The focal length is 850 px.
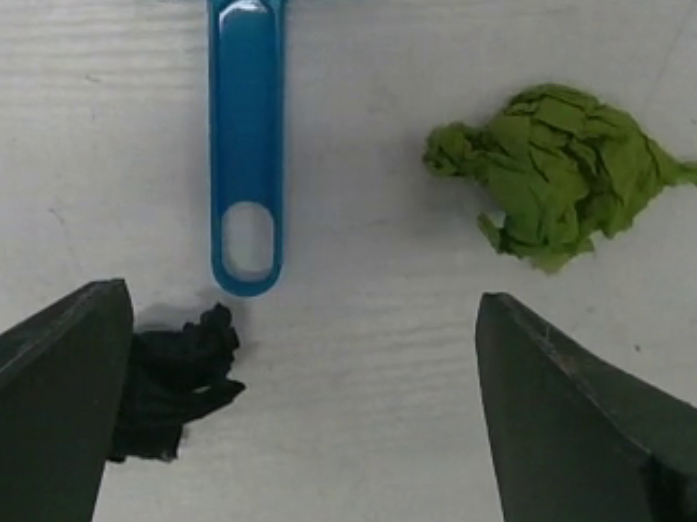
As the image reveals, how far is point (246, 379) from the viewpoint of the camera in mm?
233

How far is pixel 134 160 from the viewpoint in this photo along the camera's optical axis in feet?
0.709

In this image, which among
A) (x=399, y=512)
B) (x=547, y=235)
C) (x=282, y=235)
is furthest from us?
(x=399, y=512)

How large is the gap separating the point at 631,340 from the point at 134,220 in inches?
5.40

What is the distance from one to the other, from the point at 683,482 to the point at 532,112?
14.6 cm

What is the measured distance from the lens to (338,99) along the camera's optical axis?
21.3 cm

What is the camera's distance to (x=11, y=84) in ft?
0.689

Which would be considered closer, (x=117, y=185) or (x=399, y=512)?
(x=117, y=185)

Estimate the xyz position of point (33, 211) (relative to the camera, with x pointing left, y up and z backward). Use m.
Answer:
(0.083, 0.013, -0.219)

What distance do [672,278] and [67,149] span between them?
0.163 metres

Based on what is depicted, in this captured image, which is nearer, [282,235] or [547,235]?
[547,235]

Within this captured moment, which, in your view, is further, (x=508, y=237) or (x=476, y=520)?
(x=476, y=520)

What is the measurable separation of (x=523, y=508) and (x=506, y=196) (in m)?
0.101

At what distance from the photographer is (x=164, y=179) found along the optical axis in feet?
0.715

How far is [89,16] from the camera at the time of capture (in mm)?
206

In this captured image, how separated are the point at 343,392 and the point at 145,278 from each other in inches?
2.44

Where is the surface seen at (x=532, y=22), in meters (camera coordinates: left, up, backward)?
(-0.046, 0.060, -0.209)

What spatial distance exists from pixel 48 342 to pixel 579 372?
6.7 cm

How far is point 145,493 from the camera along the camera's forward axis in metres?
0.242

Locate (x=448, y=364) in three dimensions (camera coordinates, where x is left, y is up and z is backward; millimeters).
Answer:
(-27, -28, -233)

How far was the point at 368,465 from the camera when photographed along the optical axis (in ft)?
0.792

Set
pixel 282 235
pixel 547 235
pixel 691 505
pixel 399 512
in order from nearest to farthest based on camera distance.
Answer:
pixel 691 505
pixel 547 235
pixel 282 235
pixel 399 512

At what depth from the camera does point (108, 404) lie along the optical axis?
0.137 metres
